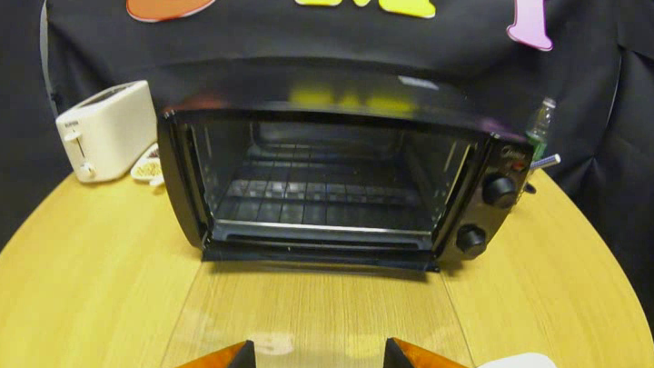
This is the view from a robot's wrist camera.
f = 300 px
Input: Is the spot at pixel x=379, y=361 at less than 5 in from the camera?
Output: No
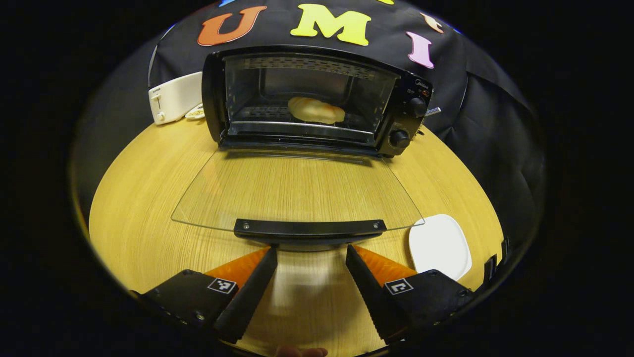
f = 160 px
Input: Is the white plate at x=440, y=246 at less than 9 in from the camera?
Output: Yes
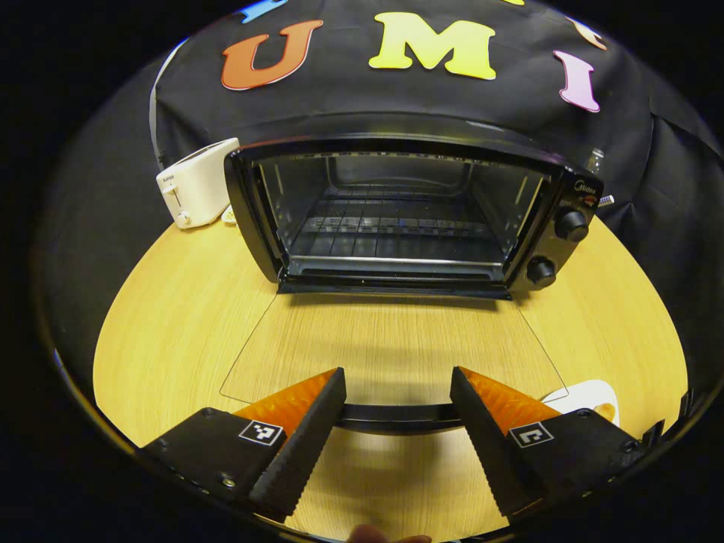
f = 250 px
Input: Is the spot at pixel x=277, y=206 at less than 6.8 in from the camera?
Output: No
